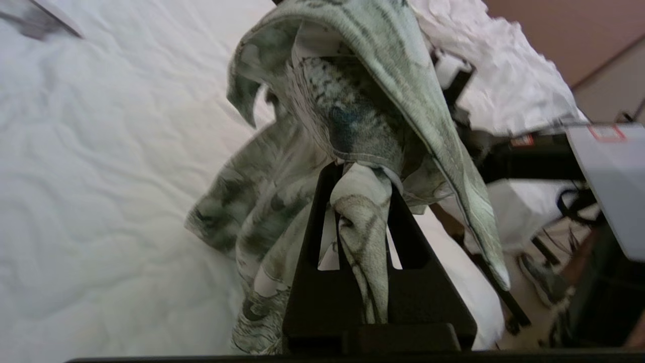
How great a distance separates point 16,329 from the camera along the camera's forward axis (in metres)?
0.339

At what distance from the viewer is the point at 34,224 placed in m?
0.396

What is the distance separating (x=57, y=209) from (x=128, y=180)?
89 millimetres

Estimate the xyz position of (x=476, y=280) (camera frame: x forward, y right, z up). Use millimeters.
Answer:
(691, 321, -196)

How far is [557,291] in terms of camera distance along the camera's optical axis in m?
1.718

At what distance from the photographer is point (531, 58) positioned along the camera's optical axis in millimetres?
1467

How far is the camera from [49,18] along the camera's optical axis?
531 millimetres

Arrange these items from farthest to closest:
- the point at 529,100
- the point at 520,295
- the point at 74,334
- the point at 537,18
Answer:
the point at 537,18 > the point at 520,295 > the point at 529,100 > the point at 74,334

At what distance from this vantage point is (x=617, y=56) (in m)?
2.213

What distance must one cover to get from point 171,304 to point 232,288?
77mm

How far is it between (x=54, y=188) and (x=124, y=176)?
0.265 feet

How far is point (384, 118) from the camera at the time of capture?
124 mm

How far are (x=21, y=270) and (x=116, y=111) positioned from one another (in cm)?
25.8

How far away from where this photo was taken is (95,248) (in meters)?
0.406

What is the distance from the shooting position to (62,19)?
0.535m

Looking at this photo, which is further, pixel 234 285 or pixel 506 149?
pixel 234 285

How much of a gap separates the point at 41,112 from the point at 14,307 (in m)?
0.272

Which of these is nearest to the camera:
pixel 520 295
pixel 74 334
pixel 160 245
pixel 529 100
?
pixel 74 334

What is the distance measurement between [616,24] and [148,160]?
9.222 ft

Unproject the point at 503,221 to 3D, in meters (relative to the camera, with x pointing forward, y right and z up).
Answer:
(1.148, 0.625, -0.119)

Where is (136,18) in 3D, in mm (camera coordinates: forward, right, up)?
(618, -360, 322)

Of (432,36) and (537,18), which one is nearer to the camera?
(432,36)

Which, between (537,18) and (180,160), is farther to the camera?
(537,18)
